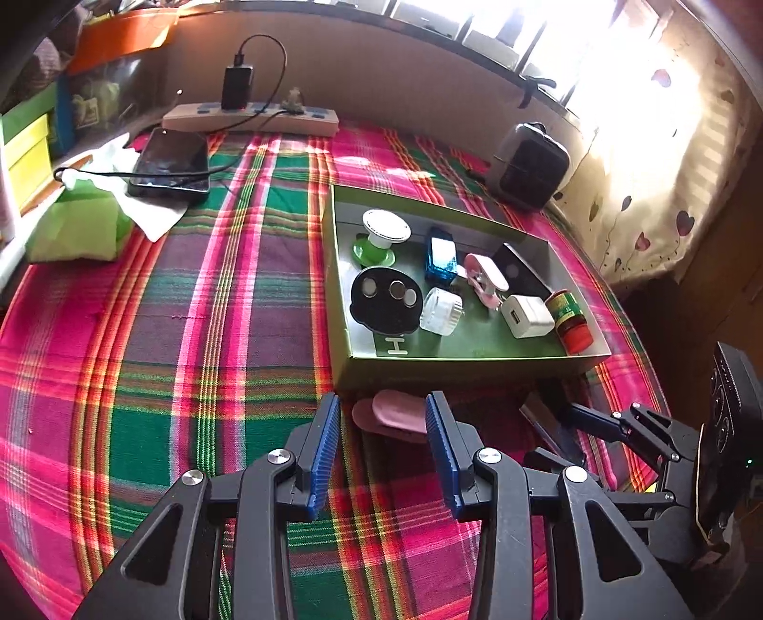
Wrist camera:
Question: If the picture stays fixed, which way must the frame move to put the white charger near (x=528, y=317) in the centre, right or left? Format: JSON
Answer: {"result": "right"}

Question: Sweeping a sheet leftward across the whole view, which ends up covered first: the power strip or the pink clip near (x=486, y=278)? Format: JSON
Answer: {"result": "the pink clip"}

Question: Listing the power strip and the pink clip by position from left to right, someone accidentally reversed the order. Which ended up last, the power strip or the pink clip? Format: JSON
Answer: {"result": "the power strip"}

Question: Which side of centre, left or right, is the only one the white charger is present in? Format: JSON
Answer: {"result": "right"}

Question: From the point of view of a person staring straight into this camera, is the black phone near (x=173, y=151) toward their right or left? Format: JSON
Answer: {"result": "right"}

